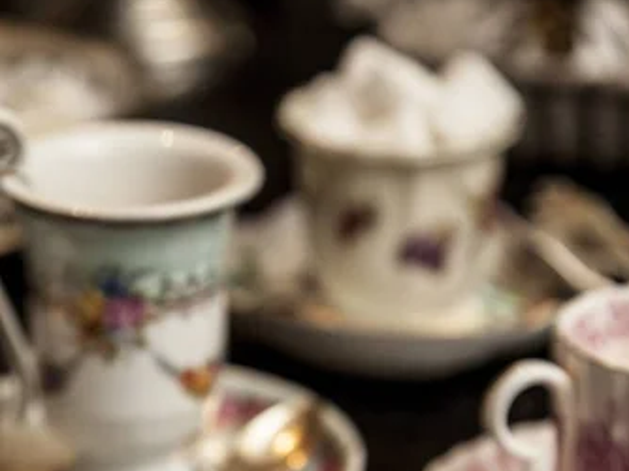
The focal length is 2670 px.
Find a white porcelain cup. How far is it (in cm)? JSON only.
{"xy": [400, 228], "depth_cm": 90.6}
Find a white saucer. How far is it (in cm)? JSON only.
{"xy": [360, 343], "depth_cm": 88.8}
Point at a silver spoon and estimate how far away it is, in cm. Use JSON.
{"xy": [607, 236], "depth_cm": 99.4}
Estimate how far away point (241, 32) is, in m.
1.370
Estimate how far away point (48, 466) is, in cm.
81.6
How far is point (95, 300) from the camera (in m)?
0.780
